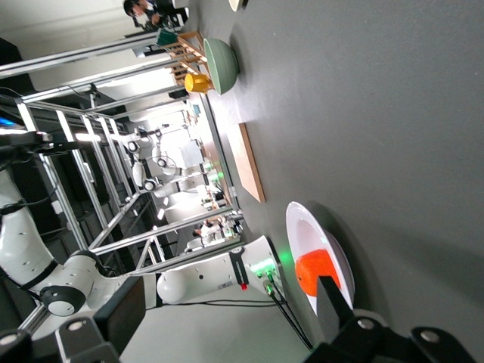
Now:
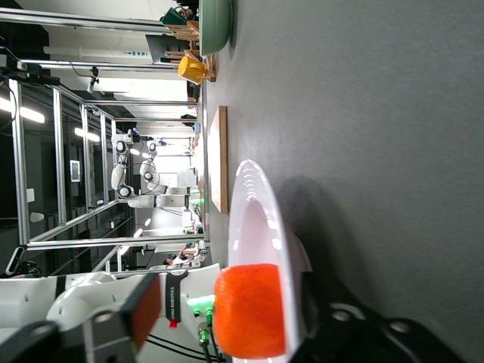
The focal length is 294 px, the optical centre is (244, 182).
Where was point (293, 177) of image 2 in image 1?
[323, 206]
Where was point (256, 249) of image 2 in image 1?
[309, 241]
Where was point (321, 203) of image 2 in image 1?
[342, 225]
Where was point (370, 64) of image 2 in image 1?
[352, 183]
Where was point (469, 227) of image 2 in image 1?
[389, 249]
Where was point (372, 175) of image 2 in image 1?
[361, 224]
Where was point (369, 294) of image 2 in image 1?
[368, 264]
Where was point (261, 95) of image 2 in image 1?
[286, 145]
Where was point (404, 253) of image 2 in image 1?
[376, 252]
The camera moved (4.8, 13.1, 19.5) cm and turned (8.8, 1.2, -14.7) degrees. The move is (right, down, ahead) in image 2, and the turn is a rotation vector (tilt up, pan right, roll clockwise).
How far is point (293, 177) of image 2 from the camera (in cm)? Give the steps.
Same point in image 1: (323, 206)
Lens distortion: small
Without the rotation = (323, 206) rotated by (-8.8, -1.2, 14.7) degrees = (304, 271)
Parallax in y = 271 - 177 = 94 px
Pixels from centre = 271 - 182 = 89 px
Depth = (focal length * move down - pixels from centre * move ahead) / parallax = (294 * 13.1 - 89 * 19.5) / 94 = (3851.4 - 1735.5) / 94 = 2115.9 / 94 = 22.5 cm
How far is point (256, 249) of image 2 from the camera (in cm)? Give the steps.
Same point in image 1: (309, 241)
Lens distortion: small
Without the rotation = (309, 241) rotated by (-8.8, -1.2, 14.7) degrees = (282, 304)
Parallax in y = 304 - 249 = 55 px
Pixels from centre = 304 - 182 = 122 px
Depth = (focal length * move down - pixels from centre * move ahead) / parallax = (294 * 13.1 - 122 * 19.5) / 55 = (3851.4 - 2379) / 55 = 1472.4 / 55 = 26.8 cm
